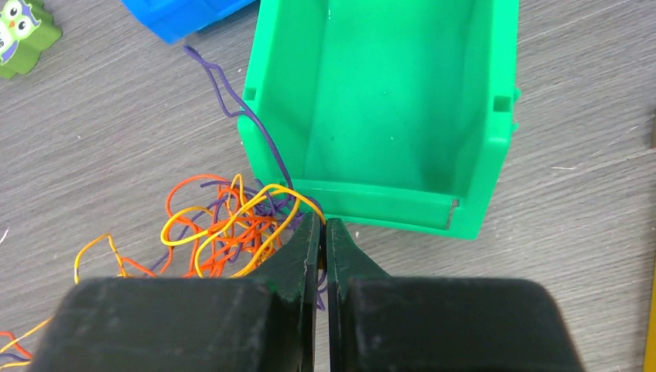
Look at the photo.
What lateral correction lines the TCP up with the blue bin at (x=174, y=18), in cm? 10.5 to the left
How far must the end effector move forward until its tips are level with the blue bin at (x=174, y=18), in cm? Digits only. 15.2
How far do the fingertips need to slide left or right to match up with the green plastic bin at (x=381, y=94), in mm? 38 to the right
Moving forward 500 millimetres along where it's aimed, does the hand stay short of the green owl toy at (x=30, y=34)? no
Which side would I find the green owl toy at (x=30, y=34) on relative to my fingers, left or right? left
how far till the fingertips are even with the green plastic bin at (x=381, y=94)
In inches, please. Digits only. 4.4
